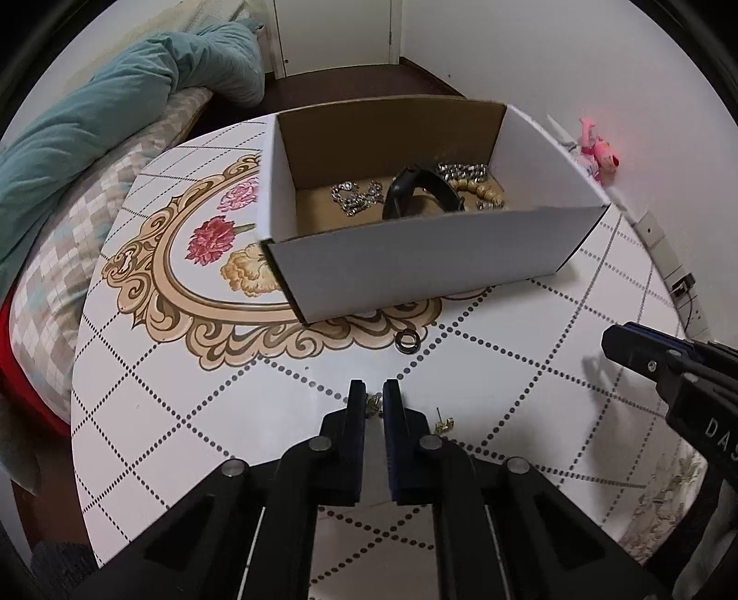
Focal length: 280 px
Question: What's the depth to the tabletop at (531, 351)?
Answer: 0.147 m

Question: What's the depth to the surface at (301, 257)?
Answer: 0.103 m

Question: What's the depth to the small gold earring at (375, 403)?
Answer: 0.136 m

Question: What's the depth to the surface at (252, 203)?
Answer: 0.199 m

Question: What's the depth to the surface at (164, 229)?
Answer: 0.193 m

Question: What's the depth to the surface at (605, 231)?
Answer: 0.194 m

